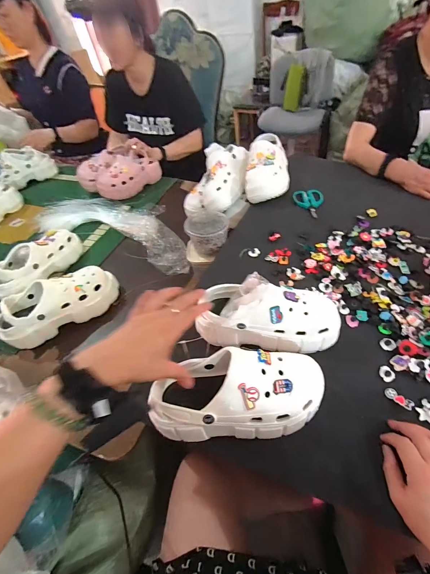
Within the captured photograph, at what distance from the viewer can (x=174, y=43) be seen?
4.828ft

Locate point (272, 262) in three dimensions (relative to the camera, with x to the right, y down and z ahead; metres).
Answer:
(0.140, -0.054, 0.644)

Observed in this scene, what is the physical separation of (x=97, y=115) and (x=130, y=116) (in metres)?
0.446

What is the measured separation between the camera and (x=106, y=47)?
1.193 meters

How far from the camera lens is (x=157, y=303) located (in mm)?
379

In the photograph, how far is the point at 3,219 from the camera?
1129 mm

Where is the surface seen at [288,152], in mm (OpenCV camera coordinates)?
(682, -1183, 2552)

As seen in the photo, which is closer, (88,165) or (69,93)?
(88,165)

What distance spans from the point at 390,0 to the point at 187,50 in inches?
60.62

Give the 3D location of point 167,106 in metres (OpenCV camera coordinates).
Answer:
(-0.188, -0.762, 1.311)

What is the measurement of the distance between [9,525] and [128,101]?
4.849ft

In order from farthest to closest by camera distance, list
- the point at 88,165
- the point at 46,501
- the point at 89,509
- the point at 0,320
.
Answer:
the point at 88,165 > the point at 0,320 > the point at 89,509 > the point at 46,501

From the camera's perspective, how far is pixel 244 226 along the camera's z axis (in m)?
0.781

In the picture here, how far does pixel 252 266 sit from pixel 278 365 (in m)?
0.303

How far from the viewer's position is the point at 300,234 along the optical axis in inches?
27.72

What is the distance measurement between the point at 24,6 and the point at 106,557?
1982mm

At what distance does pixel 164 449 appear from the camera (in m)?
0.630

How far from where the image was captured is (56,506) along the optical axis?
51.0 centimetres

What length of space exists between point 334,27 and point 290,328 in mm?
2611

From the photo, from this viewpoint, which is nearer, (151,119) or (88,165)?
(88,165)

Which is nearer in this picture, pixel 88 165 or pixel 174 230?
pixel 174 230

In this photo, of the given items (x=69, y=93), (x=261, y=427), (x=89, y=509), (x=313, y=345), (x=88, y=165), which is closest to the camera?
(x=261, y=427)

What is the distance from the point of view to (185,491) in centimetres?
50.4
